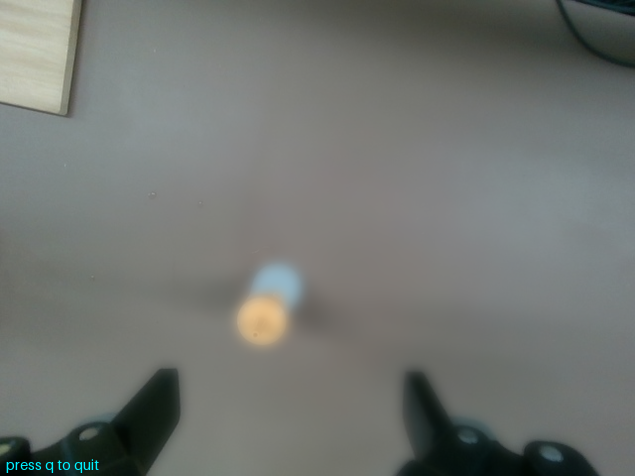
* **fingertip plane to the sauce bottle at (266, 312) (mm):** 238
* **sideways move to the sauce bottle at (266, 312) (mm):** left by 44
